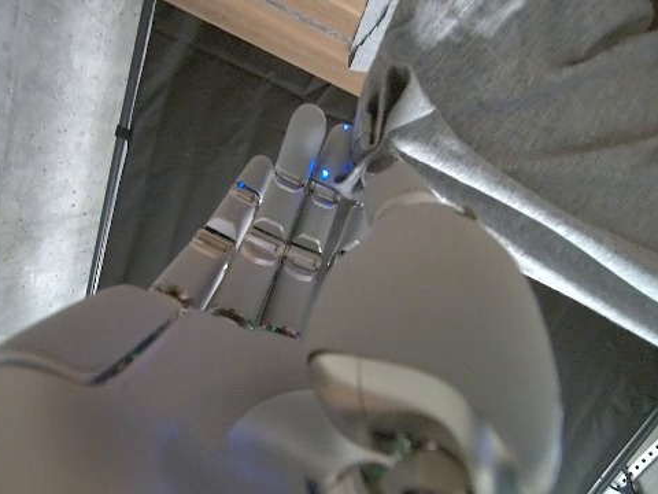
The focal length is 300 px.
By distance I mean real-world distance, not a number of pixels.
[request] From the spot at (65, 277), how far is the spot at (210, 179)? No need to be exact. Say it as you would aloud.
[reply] Nineteen inches.
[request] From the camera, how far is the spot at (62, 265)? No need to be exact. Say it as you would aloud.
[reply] Twenty-nine inches.
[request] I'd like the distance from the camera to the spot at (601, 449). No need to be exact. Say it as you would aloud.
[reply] Thirty-seven inches.
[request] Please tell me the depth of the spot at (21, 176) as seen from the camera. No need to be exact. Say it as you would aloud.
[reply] Twenty-two inches.
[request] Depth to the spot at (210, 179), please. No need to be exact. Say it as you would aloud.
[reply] Twenty-seven inches.
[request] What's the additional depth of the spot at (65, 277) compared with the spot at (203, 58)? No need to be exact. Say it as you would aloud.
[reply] Five inches.
